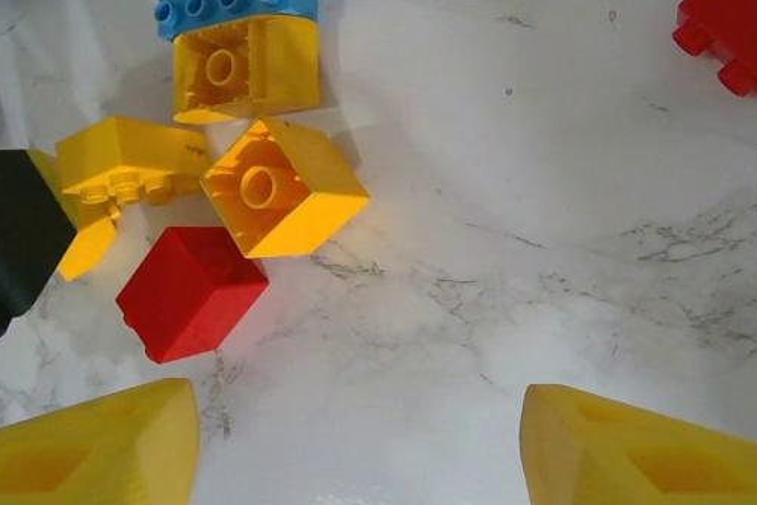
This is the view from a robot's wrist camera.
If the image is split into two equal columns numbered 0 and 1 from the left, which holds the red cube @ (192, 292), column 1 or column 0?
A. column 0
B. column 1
A
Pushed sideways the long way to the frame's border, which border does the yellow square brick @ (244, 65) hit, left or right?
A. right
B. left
A
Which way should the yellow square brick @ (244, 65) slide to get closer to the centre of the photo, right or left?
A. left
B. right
B
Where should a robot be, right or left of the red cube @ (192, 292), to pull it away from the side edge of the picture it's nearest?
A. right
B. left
A
